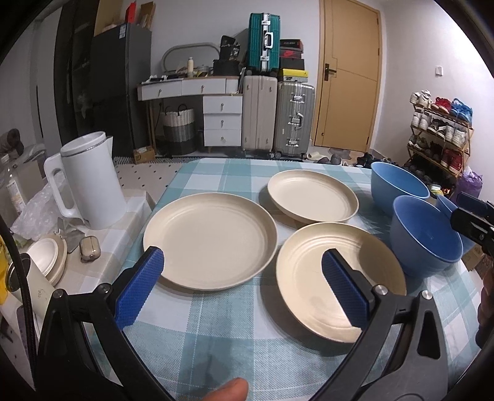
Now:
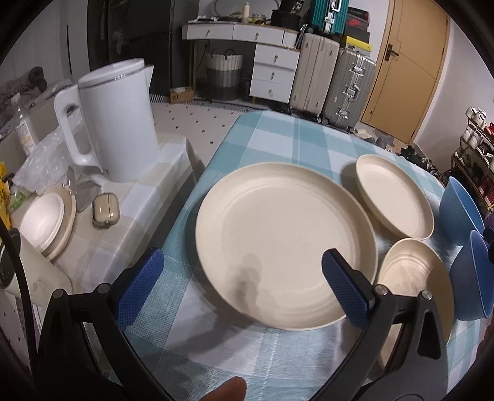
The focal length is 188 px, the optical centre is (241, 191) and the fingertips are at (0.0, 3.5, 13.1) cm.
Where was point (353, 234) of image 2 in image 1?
[263, 232]
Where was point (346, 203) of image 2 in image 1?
[255, 210]
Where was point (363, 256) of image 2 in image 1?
[270, 245]
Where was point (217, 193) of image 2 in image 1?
[155, 222]
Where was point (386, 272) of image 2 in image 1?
[294, 254]
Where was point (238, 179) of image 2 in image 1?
[170, 210]
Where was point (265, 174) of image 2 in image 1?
[190, 203]
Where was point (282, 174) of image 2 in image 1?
[203, 200]
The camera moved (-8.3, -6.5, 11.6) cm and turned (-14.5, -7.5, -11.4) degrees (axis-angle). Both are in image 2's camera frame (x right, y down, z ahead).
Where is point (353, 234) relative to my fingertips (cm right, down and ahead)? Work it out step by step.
In image 1: (263, 232)
Lens distortion: too large to triangulate
Depth ≈ 23.1 cm
Right of the camera ≈ 16.2 cm
Down from the camera ≈ 6.3 cm
From the fingertips = (right, down, depth) - fingertips = (16.2, 6.3, 23.1) - (0.0, 3.5, 13.1) = (16.2, 2.8, 10.0) cm
Between the fingers? no
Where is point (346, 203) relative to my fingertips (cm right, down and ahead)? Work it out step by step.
In image 1: (255, 210)
Lens distortion: too large to triangulate
Depth ≈ 25.4 cm
Right of the camera ≈ 16.0 cm
Down from the camera ≈ 1.8 cm
From the fingertips = (right, down, depth) - fingertips = (16.0, 1.8, 25.4) - (0.0, 3.5, 13.1) = (16.0, -1.7, 12.3) cm
Between the fingers? no
